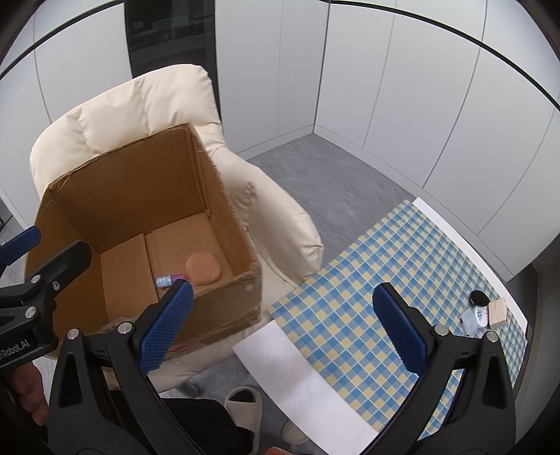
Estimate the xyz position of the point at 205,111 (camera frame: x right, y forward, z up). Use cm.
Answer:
(-17.1, 42.6, 25.2)

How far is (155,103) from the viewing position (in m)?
0.383

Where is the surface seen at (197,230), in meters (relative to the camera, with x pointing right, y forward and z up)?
(-0.173, 0.426, -0.020)

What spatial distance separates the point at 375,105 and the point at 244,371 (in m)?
1.448

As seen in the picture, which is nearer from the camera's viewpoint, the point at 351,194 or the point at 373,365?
the point at 373,365

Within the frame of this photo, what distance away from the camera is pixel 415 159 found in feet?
3.376

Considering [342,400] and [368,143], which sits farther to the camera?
[368,143]

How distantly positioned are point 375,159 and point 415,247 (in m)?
1.050

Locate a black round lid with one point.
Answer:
(478, 297)

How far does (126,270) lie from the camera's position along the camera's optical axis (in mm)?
346

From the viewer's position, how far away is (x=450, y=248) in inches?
14.94

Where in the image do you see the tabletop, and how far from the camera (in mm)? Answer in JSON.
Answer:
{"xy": [385, 273], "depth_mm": 344}

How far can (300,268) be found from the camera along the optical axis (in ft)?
1.133

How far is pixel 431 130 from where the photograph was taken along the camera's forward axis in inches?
33.81

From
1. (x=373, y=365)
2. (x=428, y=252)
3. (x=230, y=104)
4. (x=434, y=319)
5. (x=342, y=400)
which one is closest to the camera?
(x=342, y=400)

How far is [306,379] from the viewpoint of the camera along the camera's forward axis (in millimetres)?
236

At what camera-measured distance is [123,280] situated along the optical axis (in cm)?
33.2

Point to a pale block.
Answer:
(497, 311)

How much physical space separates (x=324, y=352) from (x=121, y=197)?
0.424 m

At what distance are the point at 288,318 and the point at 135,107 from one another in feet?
1.784

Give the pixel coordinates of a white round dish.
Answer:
(480, 314)
